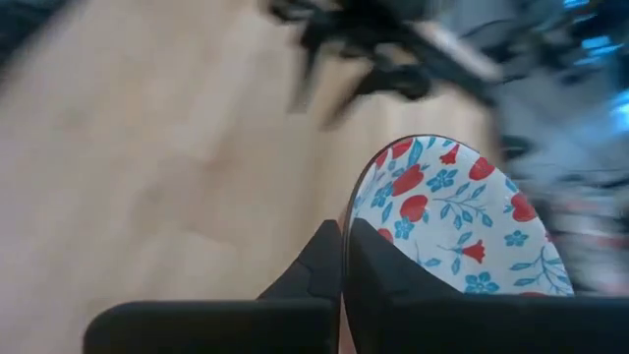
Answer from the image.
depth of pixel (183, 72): 37.5 cm.
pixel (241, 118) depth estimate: 39.0 cm.
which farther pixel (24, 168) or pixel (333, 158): Pixel (333, 158).
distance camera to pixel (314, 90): 47.1 cm.
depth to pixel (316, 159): 42.3 cm.
